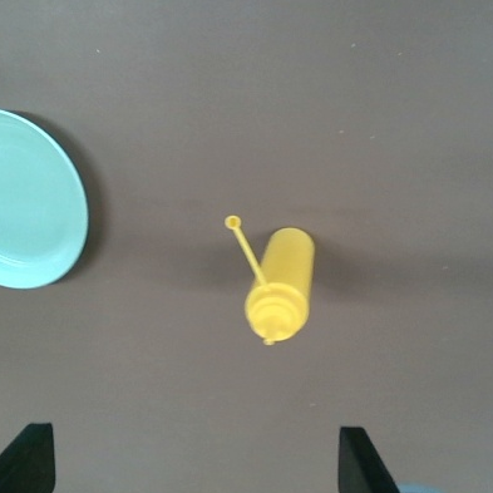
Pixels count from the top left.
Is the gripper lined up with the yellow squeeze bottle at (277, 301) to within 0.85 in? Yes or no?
No.
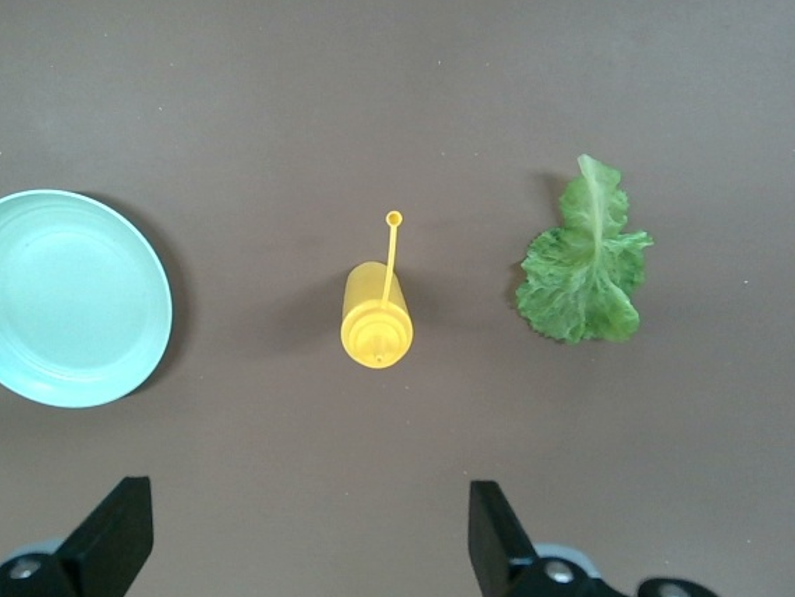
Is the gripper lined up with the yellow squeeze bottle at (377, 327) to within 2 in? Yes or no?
Yes.
